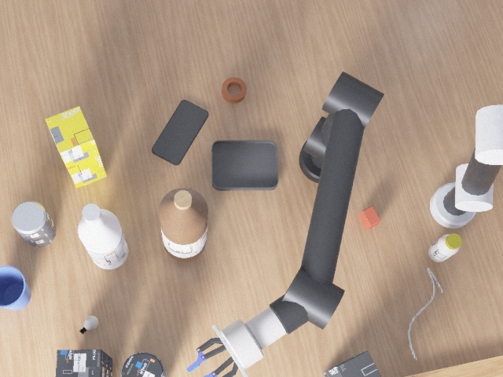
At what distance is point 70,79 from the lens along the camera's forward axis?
1690mm

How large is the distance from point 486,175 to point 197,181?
23.37 inches

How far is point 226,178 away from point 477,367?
0.64 metres

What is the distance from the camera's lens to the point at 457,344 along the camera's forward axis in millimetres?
1580

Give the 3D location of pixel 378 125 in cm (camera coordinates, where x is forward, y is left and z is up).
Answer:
(171.1, -28.0, 14.0)

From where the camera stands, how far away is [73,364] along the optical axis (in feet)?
4.34

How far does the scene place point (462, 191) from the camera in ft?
4.93

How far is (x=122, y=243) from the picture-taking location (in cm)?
147.8

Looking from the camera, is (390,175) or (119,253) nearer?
(119,253)

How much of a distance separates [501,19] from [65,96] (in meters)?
1.01

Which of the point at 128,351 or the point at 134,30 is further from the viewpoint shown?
the point at 134,30

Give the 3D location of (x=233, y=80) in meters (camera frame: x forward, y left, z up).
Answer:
(1.696, 0.040, 0.236)

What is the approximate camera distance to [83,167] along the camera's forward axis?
5.006 feet

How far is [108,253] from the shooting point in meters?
1.44

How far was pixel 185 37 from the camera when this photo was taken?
174.0 centimetres

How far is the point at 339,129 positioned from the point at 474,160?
240mm

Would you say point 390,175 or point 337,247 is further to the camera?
point 390,175
